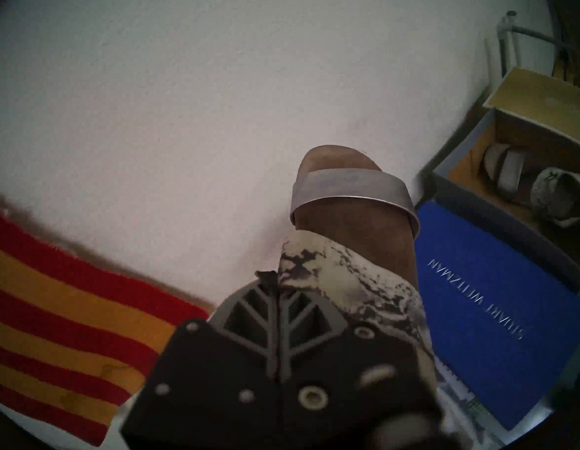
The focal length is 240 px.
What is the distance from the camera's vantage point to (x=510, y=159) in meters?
0.355

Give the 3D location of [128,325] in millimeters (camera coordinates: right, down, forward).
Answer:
(-199, 126, 271)

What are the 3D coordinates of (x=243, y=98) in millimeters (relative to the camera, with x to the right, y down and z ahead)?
(-43, -121, 219)

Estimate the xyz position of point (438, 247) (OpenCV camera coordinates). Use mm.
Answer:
(216, 33, 341)

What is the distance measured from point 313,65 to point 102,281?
31.7 centimetres

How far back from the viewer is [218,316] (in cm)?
8.3

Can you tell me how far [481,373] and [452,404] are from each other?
0.066m

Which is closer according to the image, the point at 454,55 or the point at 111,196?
the point at 111,196

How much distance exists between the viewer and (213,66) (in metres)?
0.190

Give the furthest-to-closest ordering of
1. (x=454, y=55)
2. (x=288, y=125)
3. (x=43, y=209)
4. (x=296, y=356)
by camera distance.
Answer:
(x=454, y=55)
(x=288, y=125)
(x=43, y=209)
(x=296, y=356)

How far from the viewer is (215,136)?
22.3 centimetres

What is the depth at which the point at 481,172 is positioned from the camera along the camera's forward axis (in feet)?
1.411

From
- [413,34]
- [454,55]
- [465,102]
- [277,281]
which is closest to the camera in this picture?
[277,281]

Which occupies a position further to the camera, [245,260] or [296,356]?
[245,260]

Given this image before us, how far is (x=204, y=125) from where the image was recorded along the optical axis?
0.699 feet

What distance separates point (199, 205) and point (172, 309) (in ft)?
0.465

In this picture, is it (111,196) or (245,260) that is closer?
(111,196)

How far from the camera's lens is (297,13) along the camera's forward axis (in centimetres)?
20.1

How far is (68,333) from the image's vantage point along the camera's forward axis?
230 mm

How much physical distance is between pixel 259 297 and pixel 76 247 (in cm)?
22.0

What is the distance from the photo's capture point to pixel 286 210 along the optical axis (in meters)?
0.321

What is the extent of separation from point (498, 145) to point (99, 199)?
603mm

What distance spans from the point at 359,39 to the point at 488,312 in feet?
1.177
